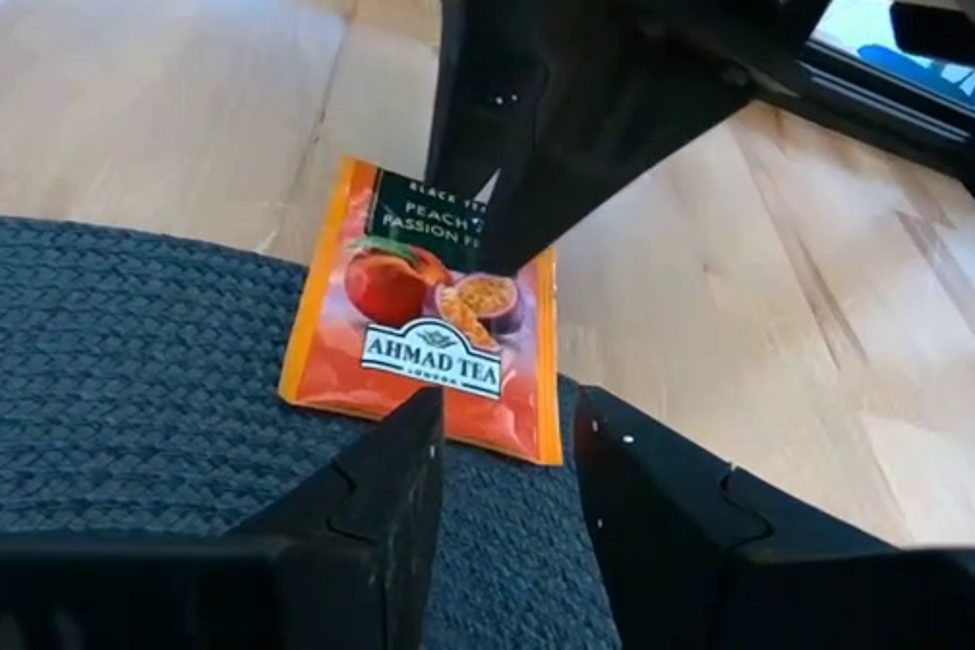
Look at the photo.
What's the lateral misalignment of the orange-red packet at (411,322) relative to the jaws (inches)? About 0.7 in left.
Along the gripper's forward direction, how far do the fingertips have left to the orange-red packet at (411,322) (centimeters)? 4.6 cm or so.
